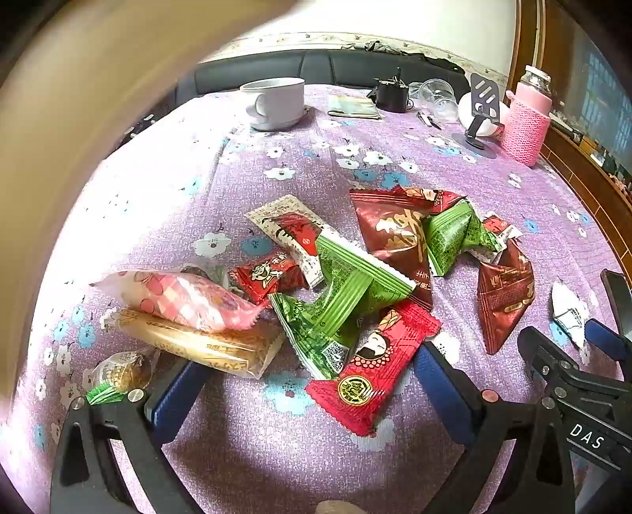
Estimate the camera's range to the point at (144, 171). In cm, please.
~22.8 cm.
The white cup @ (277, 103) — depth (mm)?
~239 mm.
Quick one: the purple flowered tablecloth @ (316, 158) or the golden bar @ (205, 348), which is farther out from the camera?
The purple flowered tablecloth.
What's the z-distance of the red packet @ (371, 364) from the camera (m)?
~0.093 m.
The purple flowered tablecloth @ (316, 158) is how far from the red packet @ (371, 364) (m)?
~0.192 m.
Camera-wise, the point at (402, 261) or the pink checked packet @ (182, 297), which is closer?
The pink checked packet @ (182, 297).
